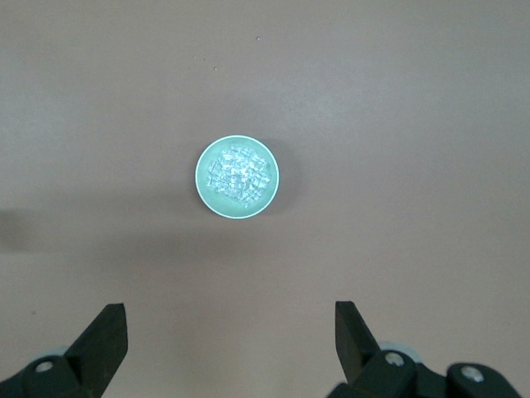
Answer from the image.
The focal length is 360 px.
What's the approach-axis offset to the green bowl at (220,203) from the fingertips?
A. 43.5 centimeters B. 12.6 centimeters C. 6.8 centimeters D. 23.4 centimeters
A
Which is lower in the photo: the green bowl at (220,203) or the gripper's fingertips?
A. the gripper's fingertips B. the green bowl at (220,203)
A
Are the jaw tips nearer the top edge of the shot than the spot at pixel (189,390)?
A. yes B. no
A
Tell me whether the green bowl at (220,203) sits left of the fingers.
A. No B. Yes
B
